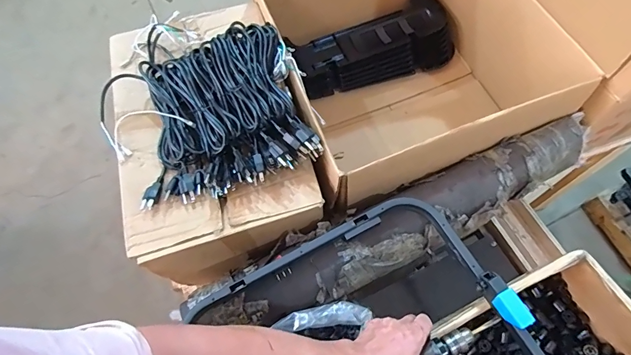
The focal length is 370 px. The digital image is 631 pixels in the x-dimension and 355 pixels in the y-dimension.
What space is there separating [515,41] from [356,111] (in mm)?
450

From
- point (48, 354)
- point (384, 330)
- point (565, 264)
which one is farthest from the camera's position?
point (565, 264)

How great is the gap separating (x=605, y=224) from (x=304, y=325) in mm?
1428

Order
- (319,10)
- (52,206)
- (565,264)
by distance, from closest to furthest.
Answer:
(565,264), (319,10), (52,206)

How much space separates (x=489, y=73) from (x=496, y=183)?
0.480 m

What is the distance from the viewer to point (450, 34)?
1061mm

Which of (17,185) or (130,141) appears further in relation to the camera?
(17,185)

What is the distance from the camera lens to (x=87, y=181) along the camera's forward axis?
176.4cm

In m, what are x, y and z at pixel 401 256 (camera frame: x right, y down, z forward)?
(0.155, 0.143, 0.675)

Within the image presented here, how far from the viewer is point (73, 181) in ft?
5.816

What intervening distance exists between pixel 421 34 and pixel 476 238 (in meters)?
0.546

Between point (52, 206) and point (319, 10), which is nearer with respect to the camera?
point (319, 10)

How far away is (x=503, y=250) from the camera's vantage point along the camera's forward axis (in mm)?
845

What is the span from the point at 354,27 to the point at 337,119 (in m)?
0.273

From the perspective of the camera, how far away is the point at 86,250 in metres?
1.597

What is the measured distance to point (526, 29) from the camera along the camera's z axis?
3.117 feet

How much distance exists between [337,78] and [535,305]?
693 millimetres

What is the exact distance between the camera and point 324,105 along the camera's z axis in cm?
102.0

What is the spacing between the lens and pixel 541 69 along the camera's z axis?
957 millimetres

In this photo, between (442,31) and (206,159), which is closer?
(206,159)

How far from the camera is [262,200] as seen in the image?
26.58 inches

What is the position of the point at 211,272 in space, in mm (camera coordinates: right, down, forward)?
(-207, 190, 745)

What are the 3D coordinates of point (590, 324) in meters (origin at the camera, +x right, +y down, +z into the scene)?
(0.516, 0.275, 0.703)
